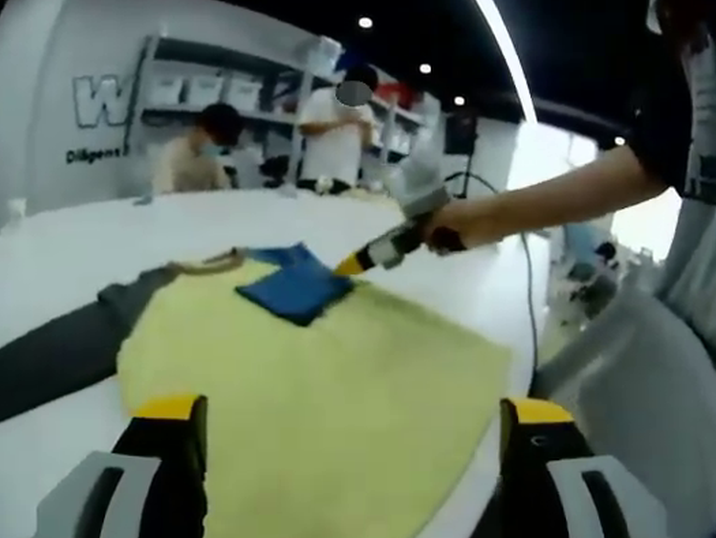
Query: Relative to the camera, is the blue sleeve at (x=296, y=284) nearer than pixel (x=577, y=152)? Reply YES or NO.
Result: YES
Query: Relative to the camera, is pixel (x=222, y=284) nearer than the yellow garment at (x=317, y=398)? Reply YES or NO.
Result: NO
Query: Relative to the camera, is pixel (x=130, y=256) nearer than pixel (x=469, y=119)? Reply YES or NO.
Result: YES
Query: Relative to the camera, is pixel (x=243, y=283) nearer than pixel (x=377, y=373)? Reply YES or NO.
Result: NO
Query: Kindly provide the distance between the yellow garment at (x=317, y=398) and pixel (x=130, y=256). (Unit: cm) Tell me briefly.
Result: It comes to 41.2 cm.
Query: Compute the depth of pixel (x=488, y=53) in camera coordinates. (Unit: cm) Tell me briefly.
Result: About 289.6 cm.
